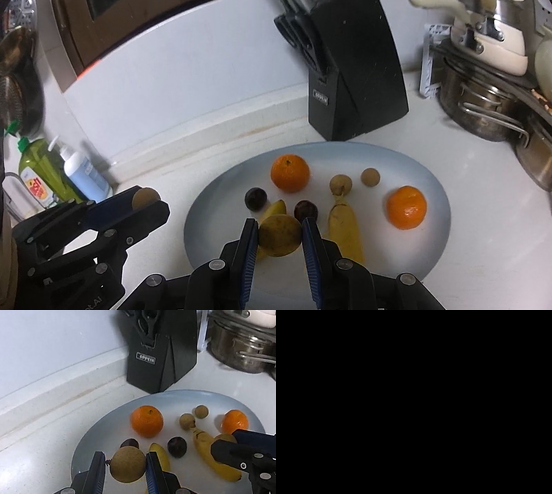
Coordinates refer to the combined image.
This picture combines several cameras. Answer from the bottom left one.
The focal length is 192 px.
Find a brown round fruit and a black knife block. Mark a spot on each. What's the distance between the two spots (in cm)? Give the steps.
Brown round fruit: pixel (128, 466), depth ≈ 10.9 cm
Black knife block: pixel (162, 334), depth ≈ 29.7 cm
Gap in the image plane ≈ 16.7 cm
Depth gap = 29.7 − 10.9 = 18.8 cm
Distance = √(gap in the image plane² + depth gap²) = √(16.7² + 18.8²) = 25.1 cm
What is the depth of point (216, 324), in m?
0.444
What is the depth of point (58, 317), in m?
0.272
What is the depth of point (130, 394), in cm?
37.4
